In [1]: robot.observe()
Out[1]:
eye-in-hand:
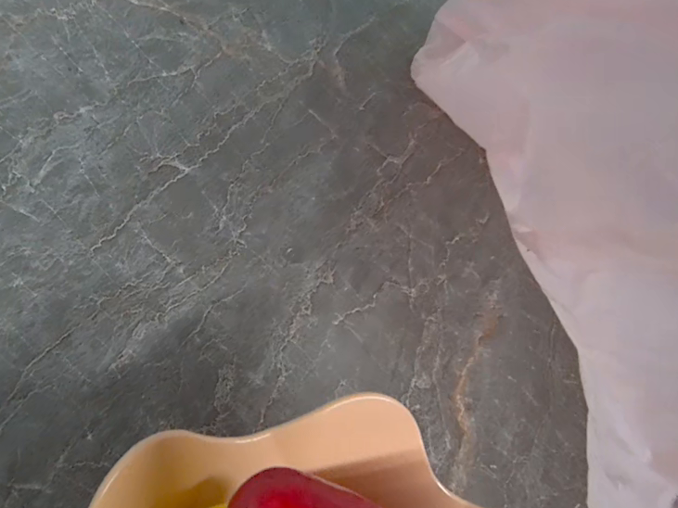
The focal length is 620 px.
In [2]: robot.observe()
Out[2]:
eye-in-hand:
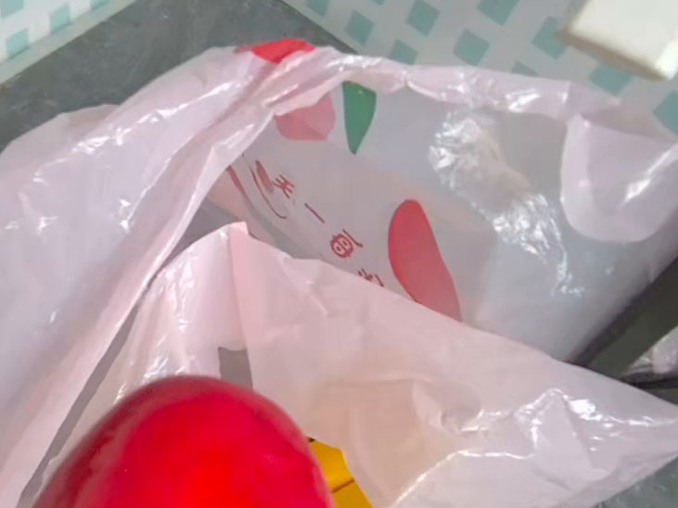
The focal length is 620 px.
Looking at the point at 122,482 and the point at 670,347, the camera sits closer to the point at 122,482.
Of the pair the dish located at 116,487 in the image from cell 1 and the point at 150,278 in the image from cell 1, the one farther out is the point at 150,278 in the image from cell 1.
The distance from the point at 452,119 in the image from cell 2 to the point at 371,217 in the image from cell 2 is 4.7 cm.
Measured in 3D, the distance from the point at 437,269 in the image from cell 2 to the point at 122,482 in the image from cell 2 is 18.7 cm.
